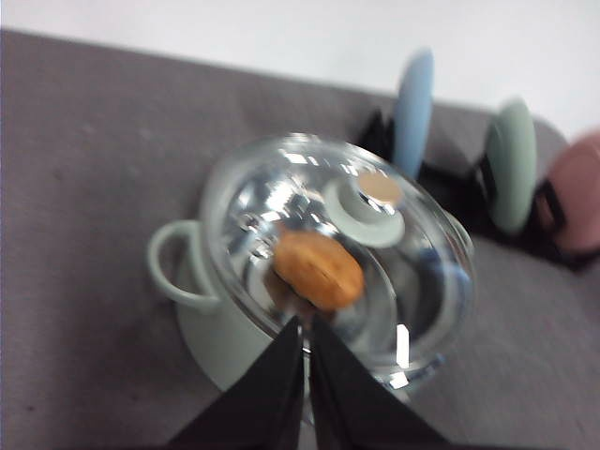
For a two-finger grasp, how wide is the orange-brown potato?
Around 6.1 centimeters across.
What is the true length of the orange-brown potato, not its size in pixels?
I make the orange-brown potato about 9.0 centimeters.
